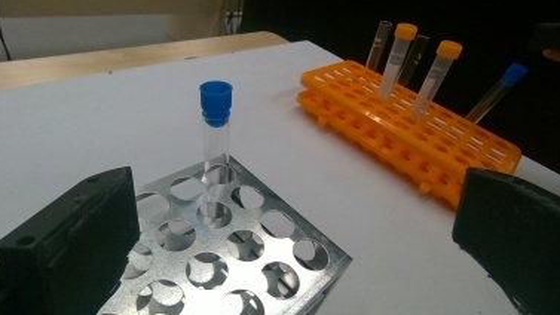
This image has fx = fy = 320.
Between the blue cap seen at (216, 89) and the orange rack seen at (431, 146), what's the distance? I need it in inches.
10.1in

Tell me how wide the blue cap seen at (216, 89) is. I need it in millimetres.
15mm

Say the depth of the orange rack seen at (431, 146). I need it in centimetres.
32.6cm

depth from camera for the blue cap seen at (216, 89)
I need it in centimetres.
16.1cm

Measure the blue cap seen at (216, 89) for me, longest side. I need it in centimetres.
2.3cm

